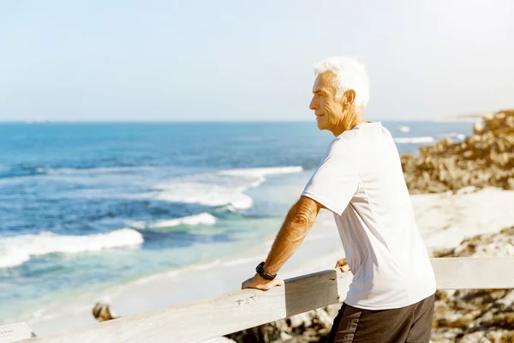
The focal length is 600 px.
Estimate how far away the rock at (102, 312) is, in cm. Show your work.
Opposite edges: (93, 316), (116, 316)
Physical size ≈ 30.0 cm
Size in pixels = 116 - 93 = 23 px
Distance = focal length · physical size / size in pixels = 600 · 30.0 / 23 = 782.6 cm
